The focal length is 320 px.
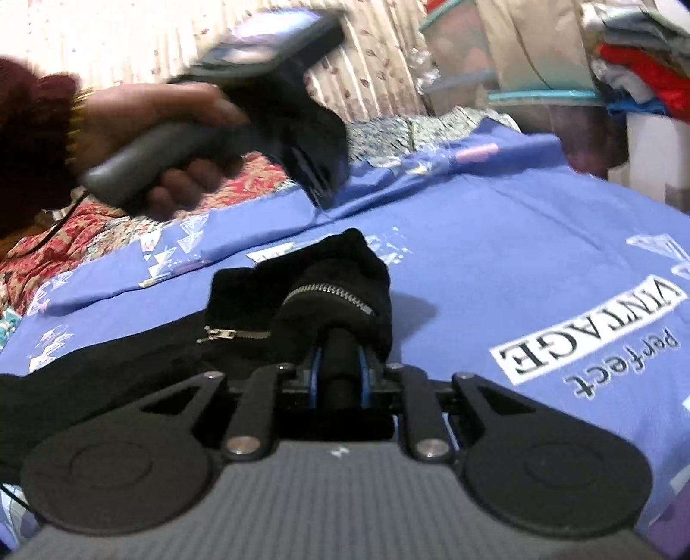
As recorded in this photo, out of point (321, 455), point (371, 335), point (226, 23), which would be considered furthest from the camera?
point (226, 23)

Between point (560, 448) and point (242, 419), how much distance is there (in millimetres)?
68

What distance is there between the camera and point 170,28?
1110 millimetres

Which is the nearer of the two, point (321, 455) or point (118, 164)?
point (321, 455)

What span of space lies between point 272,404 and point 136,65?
6.338 ft

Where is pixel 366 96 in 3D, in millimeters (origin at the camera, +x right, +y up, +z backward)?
(127, 880, -1371)

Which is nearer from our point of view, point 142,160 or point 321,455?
point 321,455

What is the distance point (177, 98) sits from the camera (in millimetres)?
135

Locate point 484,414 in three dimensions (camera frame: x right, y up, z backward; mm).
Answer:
(33, -31, -64)

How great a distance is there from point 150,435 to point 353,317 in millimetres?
98

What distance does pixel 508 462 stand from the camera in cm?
4.6

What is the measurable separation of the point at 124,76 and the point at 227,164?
1803mm

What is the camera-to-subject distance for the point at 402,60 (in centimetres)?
129.0

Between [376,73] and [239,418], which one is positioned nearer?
[239,418]

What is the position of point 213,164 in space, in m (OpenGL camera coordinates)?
(-0.076, 0.069, -0.174)

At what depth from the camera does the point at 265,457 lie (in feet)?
0.17

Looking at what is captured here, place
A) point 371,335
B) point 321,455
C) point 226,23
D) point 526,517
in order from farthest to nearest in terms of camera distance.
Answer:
point 226,23 → point 371,335 → point 321,455 → point 526,517

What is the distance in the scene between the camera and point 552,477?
0.04m

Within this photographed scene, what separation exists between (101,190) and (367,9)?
5.458ft

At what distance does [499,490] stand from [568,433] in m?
0.03

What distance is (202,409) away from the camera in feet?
0.22

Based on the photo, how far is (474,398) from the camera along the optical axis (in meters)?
0.07

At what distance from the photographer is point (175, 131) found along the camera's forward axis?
0.477 ft
